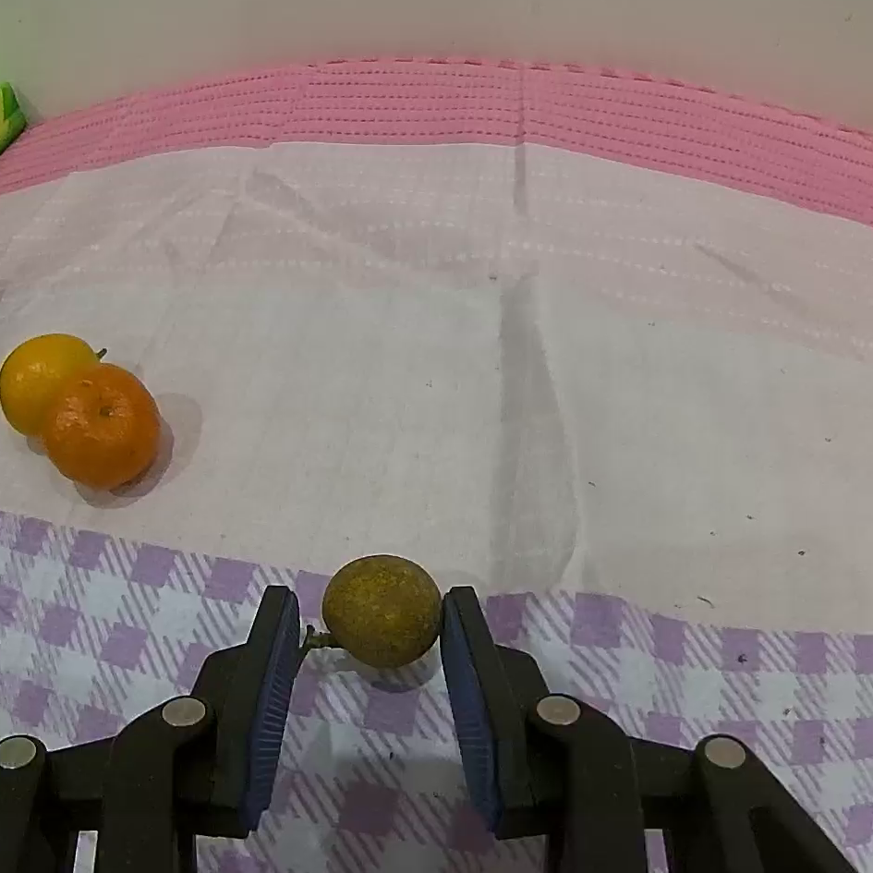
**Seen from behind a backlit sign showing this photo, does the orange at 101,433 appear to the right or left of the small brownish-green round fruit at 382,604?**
right

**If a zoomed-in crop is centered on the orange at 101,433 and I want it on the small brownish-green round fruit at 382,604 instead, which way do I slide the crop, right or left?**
right

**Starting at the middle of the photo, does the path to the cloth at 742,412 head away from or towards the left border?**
away from

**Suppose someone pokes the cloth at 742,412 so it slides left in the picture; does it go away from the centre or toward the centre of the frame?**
toward the centre

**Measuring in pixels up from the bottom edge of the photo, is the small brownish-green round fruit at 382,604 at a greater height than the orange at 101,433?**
no

